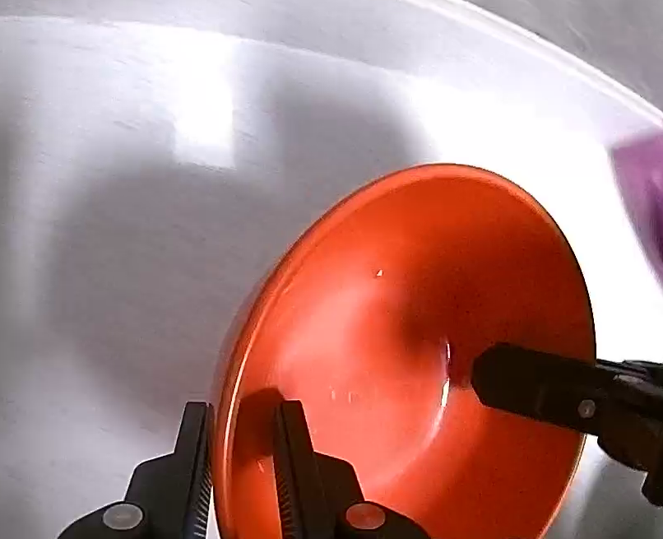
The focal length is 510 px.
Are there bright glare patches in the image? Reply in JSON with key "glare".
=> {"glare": true}
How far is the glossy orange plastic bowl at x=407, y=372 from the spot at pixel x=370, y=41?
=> 161 millimetres
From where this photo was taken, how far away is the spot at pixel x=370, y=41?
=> 232 millimetres
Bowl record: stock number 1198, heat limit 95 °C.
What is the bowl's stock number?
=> The bowl's stock number is 1198.
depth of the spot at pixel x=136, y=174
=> 183 millimetres
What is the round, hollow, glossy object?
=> It is a bowl.
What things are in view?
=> An orange bowl, black gripper fingers, a shiny pale grey surface and part of something purple are in view.
